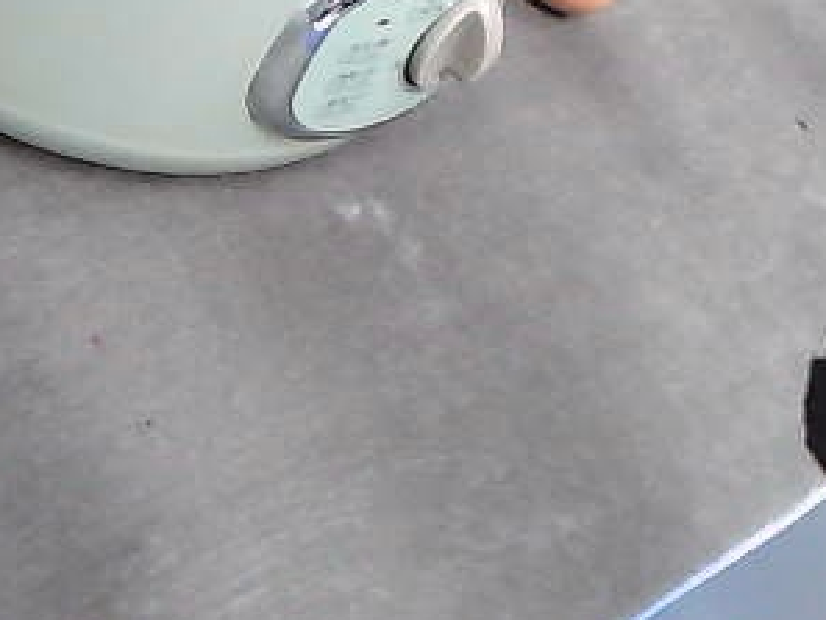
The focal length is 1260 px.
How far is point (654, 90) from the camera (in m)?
0.551
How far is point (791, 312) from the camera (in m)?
0.500
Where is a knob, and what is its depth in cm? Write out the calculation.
Position in the image: (463, 43)
Edge pixels: (419, 87), (501, 4)
Apparent size = √((501 - 419)² + (87 - 4)²) = 117 px
Real size ≈ 3.6 cm
Distance = focal length · real size / apparent size = 1260 · 3.6 / 117 = 38.8 cm
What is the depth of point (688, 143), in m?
0.537
